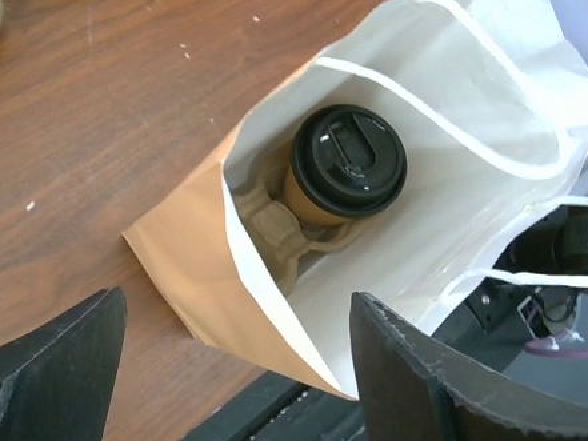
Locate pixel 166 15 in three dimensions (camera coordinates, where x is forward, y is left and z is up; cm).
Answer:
(47.2, 11.9, 19.0)

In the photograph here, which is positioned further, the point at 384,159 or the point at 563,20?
the point at 563,20

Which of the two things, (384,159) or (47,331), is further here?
(384,159)

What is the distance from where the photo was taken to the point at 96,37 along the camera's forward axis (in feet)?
1.453

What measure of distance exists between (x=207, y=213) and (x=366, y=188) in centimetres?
17.1

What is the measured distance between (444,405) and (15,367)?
0.071 metres

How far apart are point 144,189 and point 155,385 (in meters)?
0.165

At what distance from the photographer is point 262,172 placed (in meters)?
0.439

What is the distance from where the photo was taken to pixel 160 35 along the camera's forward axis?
46.7 centimetres

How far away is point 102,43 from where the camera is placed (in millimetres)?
444

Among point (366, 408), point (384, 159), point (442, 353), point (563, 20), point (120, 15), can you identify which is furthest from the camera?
point (563, 20)

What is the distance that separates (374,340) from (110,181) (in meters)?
0.362

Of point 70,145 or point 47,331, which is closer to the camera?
point 47,331

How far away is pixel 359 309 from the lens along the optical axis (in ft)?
0.450

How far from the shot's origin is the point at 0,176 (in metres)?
0.397

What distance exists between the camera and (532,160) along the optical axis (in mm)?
315

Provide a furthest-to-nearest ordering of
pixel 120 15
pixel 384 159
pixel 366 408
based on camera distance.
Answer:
pixel 120 15
pixel 384 159
pixel 366 408

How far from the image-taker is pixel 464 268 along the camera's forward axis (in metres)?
0.240

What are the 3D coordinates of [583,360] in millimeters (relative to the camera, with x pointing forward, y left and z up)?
(619, -335, -162)

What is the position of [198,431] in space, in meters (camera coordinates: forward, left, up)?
(0.434, 0.081, -0.177)

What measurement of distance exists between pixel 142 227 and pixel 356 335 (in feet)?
0.761

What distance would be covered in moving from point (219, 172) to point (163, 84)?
0.308 m

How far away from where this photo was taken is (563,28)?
0.737m
